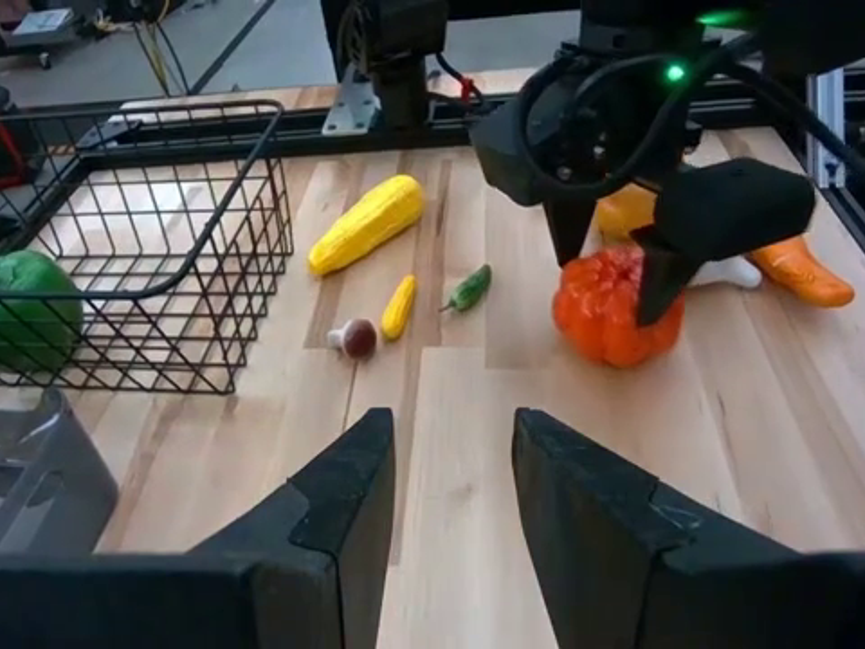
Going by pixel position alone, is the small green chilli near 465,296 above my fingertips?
yes

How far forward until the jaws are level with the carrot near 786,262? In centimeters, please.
28.2 centimeters

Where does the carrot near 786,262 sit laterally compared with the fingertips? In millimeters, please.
right by 245 millimeters

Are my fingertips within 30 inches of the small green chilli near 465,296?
yes

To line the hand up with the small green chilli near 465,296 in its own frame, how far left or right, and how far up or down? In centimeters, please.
right by 3.5 centimeters, down by 6.7 centimeters

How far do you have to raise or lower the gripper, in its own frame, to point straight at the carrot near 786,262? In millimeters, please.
down by 34 millimeters

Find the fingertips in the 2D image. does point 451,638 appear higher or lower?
lower

